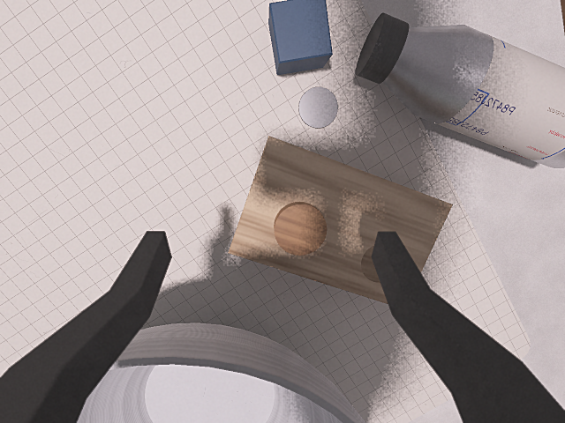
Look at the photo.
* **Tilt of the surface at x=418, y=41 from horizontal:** 26 deg
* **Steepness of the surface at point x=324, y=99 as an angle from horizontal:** 0 deg
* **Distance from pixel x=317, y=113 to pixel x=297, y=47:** 0.04 meters
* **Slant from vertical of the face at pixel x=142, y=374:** 45 deg
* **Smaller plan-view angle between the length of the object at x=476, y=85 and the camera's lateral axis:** 19 deg
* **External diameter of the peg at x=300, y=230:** 0.03 meters
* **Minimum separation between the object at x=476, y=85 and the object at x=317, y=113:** 0.02 meters
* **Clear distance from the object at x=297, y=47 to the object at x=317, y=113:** 0.01 meters
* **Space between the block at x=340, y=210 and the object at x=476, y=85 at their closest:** 0.04 meters
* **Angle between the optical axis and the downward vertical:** 12 deg
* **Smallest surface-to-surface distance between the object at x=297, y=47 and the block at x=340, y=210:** 0.04 meters
